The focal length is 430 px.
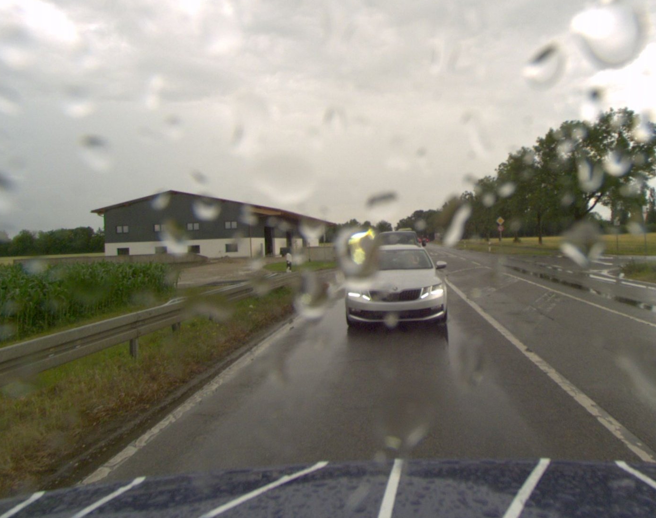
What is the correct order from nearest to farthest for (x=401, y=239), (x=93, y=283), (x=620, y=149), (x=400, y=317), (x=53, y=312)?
1. (x=400, y=317)
2. (x=53, y=312)
3. (x=93, y=283)
4. (x=401, y=239)
5. (x=620, y=149)

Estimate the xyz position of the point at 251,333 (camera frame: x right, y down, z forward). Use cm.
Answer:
(-124, 128, 788)

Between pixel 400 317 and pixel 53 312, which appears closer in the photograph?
pixel 400 317

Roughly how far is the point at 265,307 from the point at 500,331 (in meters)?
5.63

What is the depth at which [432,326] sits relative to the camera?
7.56m

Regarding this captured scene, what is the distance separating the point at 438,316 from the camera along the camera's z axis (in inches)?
284

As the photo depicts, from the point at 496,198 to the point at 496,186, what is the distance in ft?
6.17

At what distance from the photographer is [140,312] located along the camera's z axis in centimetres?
1596

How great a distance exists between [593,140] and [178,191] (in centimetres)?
5633

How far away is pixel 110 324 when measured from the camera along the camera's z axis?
14.1m

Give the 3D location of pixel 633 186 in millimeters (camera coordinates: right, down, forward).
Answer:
(30010, -7062, 37630)

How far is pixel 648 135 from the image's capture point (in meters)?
31.6

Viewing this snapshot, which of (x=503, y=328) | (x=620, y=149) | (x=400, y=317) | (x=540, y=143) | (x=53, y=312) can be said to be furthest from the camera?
(x=540, y=143)

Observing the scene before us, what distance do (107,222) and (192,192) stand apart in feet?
46.5

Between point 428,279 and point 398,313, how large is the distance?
894mm

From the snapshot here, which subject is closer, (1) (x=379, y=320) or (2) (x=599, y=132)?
(1) (x=379, y=320)

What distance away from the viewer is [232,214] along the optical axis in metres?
68.6

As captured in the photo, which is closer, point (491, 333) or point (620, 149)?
point (491, 333)

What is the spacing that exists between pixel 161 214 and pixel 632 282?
67.3m

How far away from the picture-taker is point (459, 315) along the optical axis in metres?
8.70

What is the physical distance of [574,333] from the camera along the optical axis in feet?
21.7

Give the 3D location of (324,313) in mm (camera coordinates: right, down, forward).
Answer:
(13, 1259, 10253)

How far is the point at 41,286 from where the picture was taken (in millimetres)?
15349
